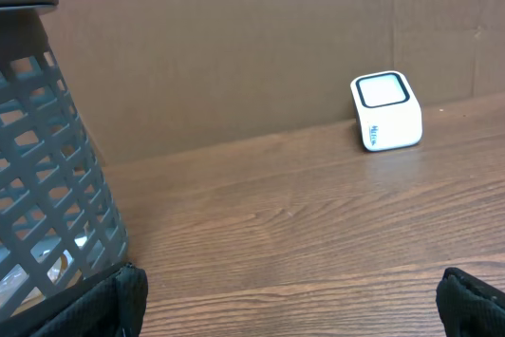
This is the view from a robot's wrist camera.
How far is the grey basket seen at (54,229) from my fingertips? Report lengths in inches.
9.1
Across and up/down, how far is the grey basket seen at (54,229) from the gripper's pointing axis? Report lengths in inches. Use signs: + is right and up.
[-7.2, -2.9]
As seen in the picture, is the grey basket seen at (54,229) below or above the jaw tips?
above
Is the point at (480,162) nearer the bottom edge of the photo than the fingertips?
no
